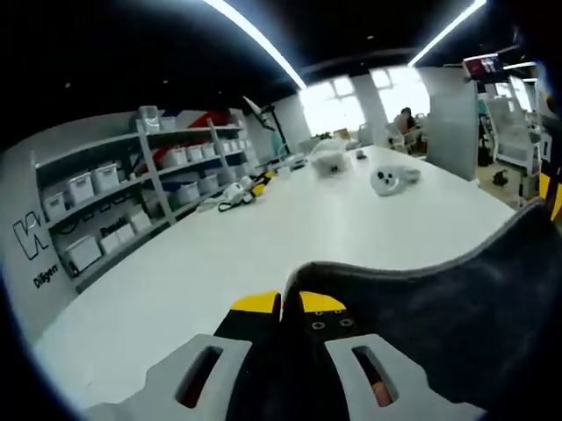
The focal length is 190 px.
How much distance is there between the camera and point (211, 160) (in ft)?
9.725

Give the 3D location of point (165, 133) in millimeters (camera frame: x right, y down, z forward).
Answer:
(-1638, -1053, 2034)

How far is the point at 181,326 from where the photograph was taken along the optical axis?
172mm

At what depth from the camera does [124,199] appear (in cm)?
181.0

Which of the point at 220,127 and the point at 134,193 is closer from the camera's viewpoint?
the point at 134,193

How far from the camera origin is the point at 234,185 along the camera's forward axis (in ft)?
2.411

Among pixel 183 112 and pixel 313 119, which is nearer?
pixel 183 112

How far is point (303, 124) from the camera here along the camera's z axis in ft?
16.361

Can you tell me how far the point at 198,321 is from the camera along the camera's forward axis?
17.8cm

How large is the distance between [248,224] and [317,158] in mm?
379

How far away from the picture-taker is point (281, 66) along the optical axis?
2.797 m

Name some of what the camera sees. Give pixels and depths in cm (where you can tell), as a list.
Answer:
- towel (439, 325)
- table (219, 273): 28.0 cm

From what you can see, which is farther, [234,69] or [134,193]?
[234,69]

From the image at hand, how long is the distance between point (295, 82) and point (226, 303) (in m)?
5.380

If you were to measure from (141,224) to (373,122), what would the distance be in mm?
5723

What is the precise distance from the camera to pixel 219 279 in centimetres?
26.1

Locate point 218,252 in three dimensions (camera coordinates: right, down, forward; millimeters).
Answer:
(-137, 88, 364)

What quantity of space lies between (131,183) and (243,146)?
2815 mm
